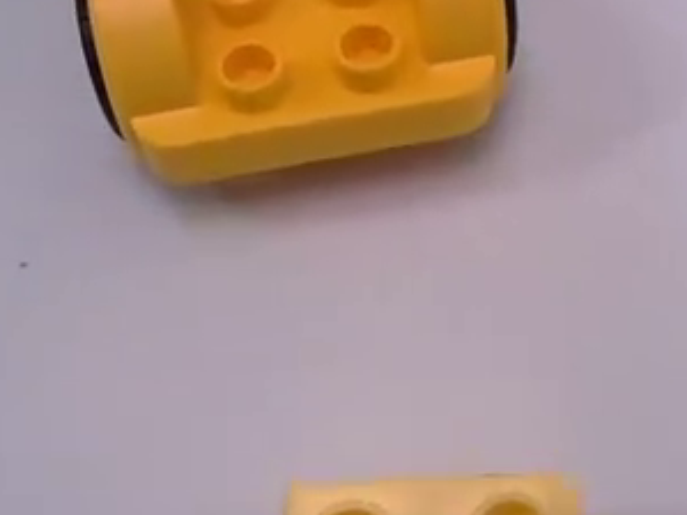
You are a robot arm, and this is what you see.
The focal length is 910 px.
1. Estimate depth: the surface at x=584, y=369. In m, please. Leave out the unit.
0.123
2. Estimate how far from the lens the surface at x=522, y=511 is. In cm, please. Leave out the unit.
9.0
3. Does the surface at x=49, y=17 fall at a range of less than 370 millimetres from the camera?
yes
